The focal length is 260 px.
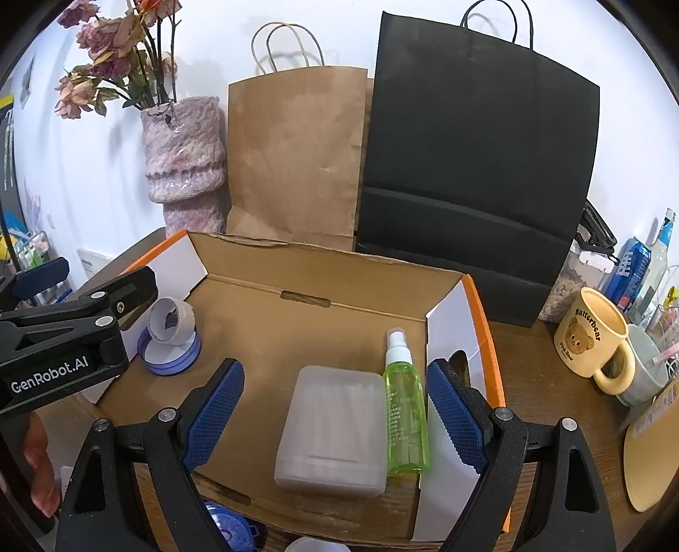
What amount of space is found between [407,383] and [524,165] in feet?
0.754

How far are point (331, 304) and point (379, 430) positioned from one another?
0.540 ft

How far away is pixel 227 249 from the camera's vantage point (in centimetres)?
28.0

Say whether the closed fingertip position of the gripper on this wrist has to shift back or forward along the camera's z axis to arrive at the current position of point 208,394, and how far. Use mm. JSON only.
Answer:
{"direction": "back", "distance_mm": 51}

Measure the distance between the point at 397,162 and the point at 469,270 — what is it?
0.138 metres

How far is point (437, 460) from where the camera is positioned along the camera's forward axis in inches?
5.27

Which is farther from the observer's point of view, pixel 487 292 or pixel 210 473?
pixel 487 292

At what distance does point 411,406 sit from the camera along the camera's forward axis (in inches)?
6.24

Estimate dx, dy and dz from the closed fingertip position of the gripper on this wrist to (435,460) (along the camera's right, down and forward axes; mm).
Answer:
(64, 77, 6)

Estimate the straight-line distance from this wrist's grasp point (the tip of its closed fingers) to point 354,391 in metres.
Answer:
0.043

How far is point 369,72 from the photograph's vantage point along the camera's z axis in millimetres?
247

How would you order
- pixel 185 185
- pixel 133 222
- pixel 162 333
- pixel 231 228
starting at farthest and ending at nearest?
1. pixel 133 222
2. pixel 231 228
3. pixel 185 185
4. pixel 162 333

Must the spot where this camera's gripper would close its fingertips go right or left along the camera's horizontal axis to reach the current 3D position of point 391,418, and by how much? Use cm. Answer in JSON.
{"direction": "right", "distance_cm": 3.5}

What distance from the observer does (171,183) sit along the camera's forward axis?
0.280 m

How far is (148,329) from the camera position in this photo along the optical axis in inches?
7.80

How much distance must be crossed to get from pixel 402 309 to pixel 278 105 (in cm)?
28.4

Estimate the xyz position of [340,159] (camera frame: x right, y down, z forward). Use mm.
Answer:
(5, -147, 272)

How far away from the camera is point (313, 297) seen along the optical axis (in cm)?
29.1

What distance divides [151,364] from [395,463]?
21.0 centimetres

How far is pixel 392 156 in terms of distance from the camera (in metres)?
0.221

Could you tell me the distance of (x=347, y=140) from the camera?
0.262 m

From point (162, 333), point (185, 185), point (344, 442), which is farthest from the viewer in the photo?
point (185, 185)

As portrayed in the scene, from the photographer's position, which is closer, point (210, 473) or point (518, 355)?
point (210, 473)

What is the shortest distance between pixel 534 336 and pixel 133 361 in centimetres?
45.9

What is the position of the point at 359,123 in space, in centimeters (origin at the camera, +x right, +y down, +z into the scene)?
(2.7, -18.6, 25.2)

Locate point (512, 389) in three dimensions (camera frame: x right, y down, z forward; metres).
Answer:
(0.172, 0.099, 0.199)

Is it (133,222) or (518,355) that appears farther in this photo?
(133,222)
